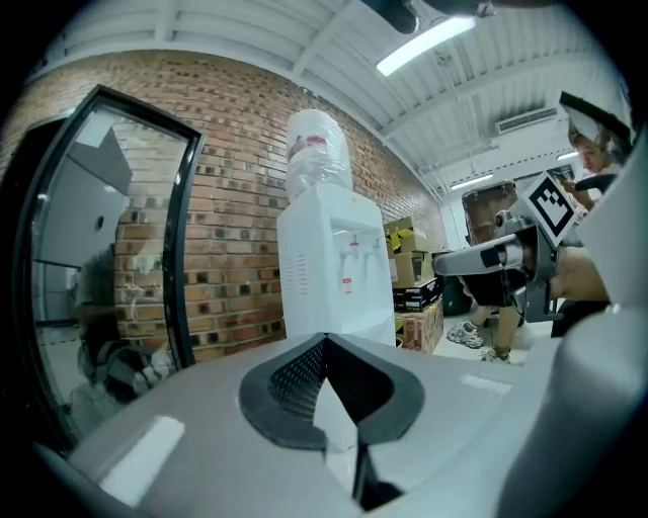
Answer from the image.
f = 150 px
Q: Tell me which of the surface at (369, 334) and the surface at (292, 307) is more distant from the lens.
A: surface at (292, 307)
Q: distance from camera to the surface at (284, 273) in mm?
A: 520
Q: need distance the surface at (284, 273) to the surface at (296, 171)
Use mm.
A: 361
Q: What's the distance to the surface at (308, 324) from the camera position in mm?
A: 400
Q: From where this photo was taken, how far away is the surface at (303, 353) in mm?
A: 80
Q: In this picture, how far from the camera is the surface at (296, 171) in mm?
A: 485
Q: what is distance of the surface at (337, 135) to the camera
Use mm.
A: 516
